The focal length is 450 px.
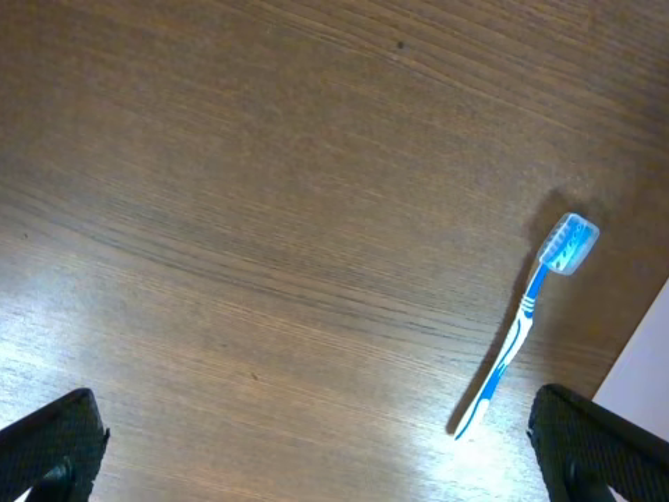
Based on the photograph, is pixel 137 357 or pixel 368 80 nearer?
pixel 368 80

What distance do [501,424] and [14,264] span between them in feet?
1.20

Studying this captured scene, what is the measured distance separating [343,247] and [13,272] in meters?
0.23

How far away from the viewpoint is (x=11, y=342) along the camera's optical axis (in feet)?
1.05

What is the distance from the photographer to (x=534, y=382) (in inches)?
13.01

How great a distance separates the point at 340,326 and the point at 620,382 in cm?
19.7

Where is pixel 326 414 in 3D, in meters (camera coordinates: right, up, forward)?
(-0.006, -0.123, 0.340)

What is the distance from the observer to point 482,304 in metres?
0.31

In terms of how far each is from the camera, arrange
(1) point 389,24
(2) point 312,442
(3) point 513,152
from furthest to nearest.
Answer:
1. (2) point 312,442
2. (3) point 513,152
3. (1) point 389,24

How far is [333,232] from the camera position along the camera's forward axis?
29.4cm

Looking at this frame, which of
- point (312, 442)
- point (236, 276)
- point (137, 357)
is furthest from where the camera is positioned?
point (312, 442)

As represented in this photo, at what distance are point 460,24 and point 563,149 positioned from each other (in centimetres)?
9.7

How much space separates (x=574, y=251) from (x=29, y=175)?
34.8cm

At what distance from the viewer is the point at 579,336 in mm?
318

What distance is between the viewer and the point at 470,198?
0.29 meters

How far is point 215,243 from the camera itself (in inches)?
11.66

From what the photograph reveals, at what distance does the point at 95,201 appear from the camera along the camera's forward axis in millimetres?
287

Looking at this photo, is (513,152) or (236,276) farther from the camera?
(236,276)

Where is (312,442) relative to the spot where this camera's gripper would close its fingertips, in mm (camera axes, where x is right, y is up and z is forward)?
(-13, -114, 253)

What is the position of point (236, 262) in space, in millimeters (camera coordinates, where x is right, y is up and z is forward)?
(-66, -8, 301)

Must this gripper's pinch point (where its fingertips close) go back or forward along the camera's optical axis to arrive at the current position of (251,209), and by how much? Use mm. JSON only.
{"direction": "forward", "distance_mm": 194}

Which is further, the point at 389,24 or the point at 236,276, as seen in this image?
the point at 236,276

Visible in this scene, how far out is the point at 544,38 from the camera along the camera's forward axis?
25.7 centimetres

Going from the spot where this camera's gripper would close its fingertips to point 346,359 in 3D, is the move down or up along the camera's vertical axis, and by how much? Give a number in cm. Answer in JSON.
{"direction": "down", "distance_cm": 4.3}

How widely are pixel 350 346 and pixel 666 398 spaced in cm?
19.7

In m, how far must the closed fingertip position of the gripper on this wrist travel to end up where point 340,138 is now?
0.21

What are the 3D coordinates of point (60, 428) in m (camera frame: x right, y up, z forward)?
(-0.049, -0.032, 0.079)
